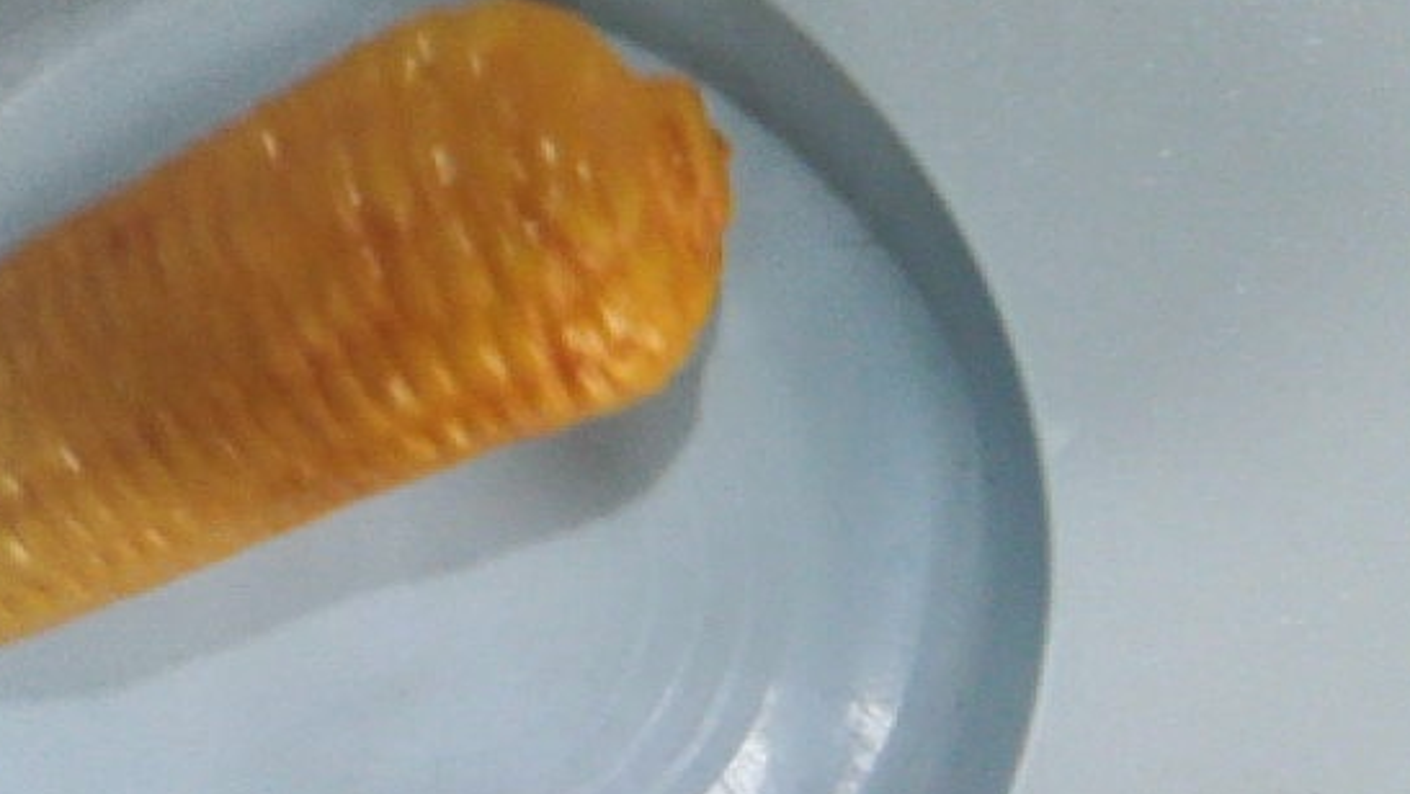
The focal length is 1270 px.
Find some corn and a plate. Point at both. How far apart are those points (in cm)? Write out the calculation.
Corn: pixel (444, 253), depth ≈ 13.3 cm
Plate: pixel (710, 640), depth ≈ 18.7 cm
Difference in the image plane ≈ 5.0 cm
Depth difference = 18.7 - 13.3 = 5.4 cm
Straight-line distance = √(difference in the image plane² + depth difference²) = √(5.0² + 5.4²) = 7.4 cm
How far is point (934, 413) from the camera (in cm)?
17.6
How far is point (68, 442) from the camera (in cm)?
14.6
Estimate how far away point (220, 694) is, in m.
0.191
